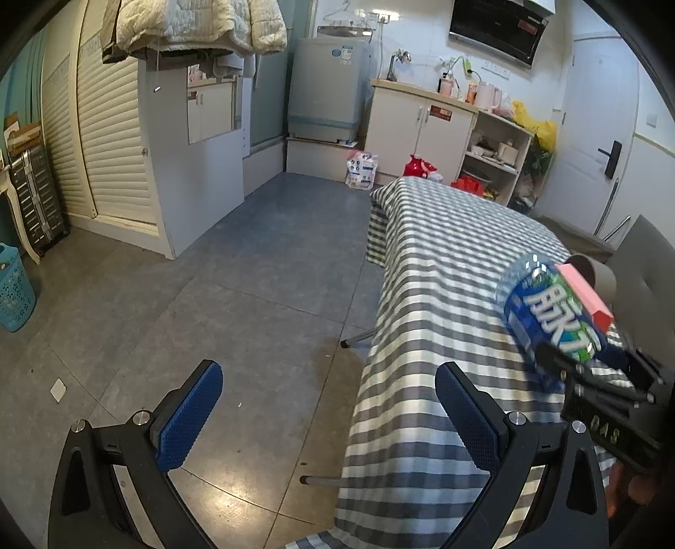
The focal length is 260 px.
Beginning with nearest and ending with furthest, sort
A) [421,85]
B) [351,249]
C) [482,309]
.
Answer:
[482,309] < [351,249] < [421,85]

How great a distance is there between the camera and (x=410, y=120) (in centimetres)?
145.1

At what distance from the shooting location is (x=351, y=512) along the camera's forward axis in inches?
5.21

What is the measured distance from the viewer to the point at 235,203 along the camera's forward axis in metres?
1.339

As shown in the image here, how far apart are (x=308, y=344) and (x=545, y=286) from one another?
69.2 cm

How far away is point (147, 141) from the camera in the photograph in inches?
24.83

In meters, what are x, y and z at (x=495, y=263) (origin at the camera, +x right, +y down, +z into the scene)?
(0.211, -0.033, 0.278)

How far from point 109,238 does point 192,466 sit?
1.296 m

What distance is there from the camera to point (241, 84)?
0.957 m

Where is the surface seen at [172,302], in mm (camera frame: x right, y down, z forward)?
(-563, 47, 821)

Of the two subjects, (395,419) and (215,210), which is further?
(215,210)

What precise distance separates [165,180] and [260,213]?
23.77 inches

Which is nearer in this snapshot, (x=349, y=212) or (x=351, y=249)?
(x=351, y=249)

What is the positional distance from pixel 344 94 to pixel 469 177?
107.1cm

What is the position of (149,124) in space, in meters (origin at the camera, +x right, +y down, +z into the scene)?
(-0.608, -0.563, 0.593)

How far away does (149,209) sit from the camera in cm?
87.4

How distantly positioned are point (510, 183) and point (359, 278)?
5.435ft

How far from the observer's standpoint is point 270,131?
150.4 centimetres

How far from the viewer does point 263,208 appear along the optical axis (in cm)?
137.6

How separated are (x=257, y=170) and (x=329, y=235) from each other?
74.2cm

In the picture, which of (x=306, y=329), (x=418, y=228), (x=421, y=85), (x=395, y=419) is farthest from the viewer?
(x=421, y=85)

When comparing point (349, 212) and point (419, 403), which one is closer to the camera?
point (419, 403)

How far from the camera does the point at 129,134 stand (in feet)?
2.066
